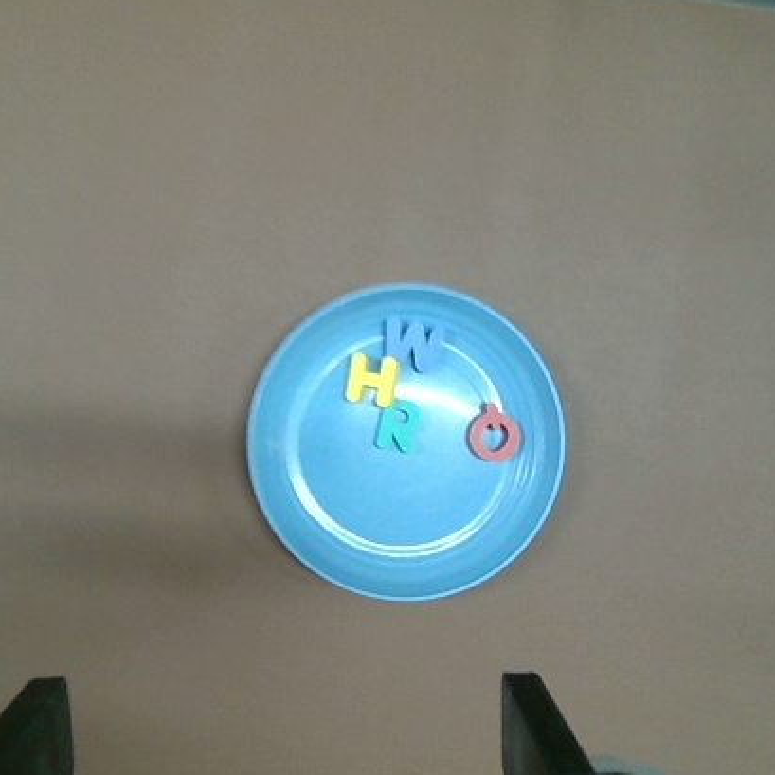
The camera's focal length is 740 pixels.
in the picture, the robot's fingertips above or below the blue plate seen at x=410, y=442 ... below
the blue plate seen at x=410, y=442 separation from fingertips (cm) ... 32
